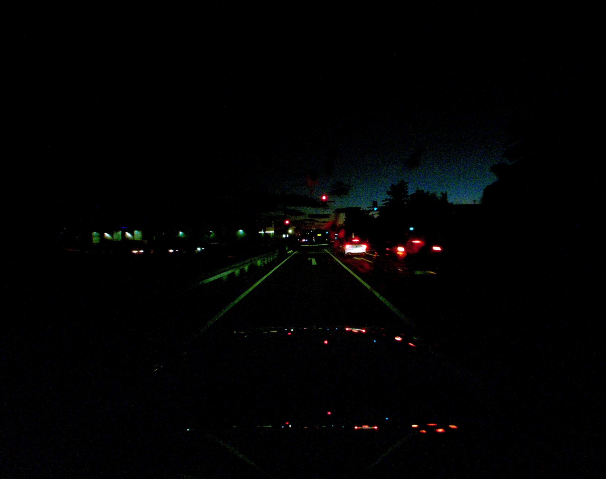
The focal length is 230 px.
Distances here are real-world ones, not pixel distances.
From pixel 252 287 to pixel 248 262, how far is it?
94.6 inches

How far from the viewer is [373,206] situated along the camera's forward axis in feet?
100

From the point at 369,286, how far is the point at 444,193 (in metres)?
32.9

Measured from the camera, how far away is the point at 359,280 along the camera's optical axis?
317 inches

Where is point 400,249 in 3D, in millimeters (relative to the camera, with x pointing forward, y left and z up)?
(7601, -3112, -388)

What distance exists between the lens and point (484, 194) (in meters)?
52.2

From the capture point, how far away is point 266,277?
9007mm

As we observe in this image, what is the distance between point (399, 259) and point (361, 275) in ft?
6.45

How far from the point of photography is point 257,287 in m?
7.18

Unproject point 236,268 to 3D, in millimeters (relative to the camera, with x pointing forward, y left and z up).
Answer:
(7787, 2429, -1020)

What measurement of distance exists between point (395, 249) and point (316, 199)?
20.2 meters

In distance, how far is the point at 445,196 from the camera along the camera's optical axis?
33289mm

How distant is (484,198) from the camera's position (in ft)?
170

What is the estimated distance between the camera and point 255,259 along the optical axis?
10.7 meters

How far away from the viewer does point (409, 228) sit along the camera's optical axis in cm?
4255

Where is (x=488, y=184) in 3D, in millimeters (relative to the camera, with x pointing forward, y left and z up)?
(51048, -40808, 11813)

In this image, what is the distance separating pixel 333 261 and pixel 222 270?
9.02 m
